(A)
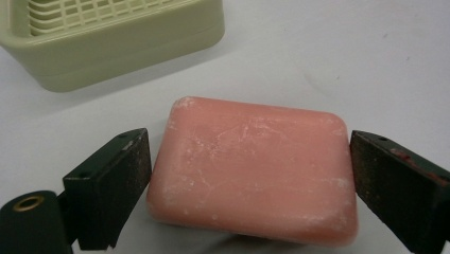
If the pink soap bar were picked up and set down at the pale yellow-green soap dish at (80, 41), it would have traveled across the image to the left.
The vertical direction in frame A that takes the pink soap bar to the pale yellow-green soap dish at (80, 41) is up.
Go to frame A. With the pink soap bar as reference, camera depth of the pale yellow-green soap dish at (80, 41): farther.
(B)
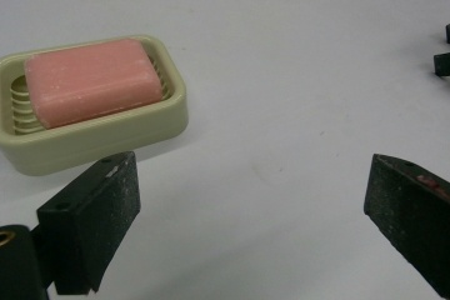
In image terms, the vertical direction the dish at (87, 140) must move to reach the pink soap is up.
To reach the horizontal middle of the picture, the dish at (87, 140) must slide right.
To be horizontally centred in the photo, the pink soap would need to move right.
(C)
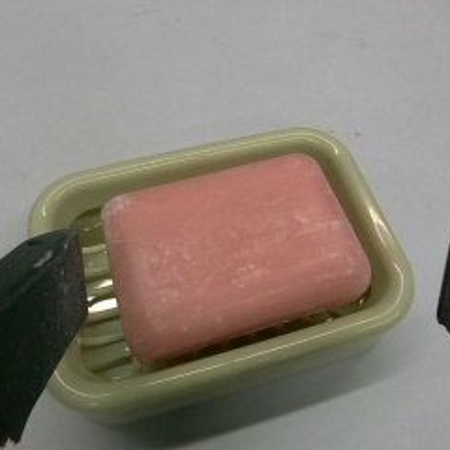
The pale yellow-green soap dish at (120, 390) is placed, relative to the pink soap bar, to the left in this shot.
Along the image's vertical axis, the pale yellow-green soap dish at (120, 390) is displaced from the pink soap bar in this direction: down.
